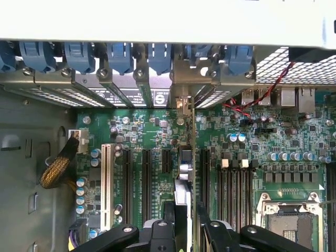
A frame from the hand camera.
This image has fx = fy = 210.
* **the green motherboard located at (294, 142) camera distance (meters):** 0.229
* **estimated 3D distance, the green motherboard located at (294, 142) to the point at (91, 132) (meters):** 0.224
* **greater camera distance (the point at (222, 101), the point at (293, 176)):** point at (293, 176)
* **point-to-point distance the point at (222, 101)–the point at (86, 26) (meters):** 0.125
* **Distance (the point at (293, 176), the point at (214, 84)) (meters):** 0.172
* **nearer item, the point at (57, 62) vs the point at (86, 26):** point at (86, 26)
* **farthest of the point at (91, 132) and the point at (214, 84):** point at (91, 132)
